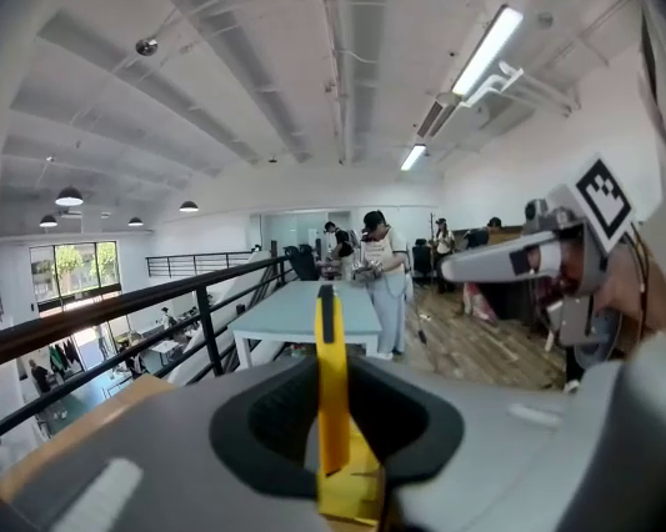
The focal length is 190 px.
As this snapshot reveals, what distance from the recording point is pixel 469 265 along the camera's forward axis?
0.145 m

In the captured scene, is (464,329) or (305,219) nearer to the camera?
(464,329)

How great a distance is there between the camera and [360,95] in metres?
2.361

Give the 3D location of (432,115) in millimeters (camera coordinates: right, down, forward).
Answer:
(1335, -1993, 1937)

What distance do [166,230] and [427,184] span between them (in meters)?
8.780

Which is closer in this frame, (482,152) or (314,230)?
(482,152)

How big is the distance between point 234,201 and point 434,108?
17.990ft

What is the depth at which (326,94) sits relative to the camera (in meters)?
2.231

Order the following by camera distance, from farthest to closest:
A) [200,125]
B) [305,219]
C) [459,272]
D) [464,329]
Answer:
[305,219] → [200,125] → [464,329] → [459,272]

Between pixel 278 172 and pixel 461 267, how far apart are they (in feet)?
19.203

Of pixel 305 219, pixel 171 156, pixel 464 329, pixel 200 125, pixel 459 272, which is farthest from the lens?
pixel 305 219

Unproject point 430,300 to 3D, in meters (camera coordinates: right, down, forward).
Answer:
(1.943, 0.688, 3.511)

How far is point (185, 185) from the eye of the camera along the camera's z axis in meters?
5.082

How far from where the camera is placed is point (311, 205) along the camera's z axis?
5.204 meters

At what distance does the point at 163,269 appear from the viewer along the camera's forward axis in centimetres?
551.7

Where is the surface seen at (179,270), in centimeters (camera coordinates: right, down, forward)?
(-540.9, 16.7, 554.6)

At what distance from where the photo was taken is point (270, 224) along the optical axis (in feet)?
18.769

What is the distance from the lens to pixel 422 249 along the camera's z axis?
4.908 metres

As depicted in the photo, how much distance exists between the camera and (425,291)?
13.513 ft

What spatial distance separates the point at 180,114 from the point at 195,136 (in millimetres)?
1085

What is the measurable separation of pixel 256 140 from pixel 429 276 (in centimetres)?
574.7

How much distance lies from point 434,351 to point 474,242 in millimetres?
1855

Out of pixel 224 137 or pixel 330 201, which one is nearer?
pixel 224 137
